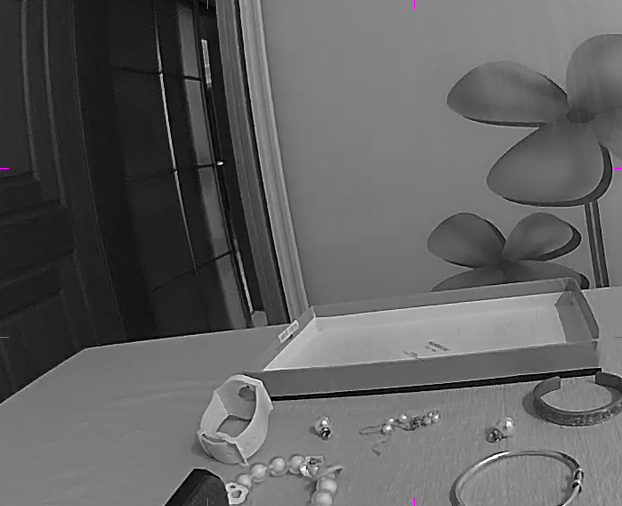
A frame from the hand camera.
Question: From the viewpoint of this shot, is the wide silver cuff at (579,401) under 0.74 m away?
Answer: Yep.

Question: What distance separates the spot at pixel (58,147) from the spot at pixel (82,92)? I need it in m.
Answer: 0.30 m.

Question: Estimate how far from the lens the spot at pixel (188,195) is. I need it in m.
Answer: 2.80 m.

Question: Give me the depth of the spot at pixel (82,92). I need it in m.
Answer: 1.91 m.

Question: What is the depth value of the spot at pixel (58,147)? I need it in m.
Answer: 1.74 m.

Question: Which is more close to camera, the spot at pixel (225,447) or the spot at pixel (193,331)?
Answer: The spot at pixel (225,447).

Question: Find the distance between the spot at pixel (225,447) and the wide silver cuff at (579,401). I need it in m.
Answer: 0.25 m.

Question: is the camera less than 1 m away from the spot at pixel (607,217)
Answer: Yep.

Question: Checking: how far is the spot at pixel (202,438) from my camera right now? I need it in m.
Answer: 0.37 m.

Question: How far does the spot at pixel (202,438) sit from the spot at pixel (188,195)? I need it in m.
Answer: 2.53 m.

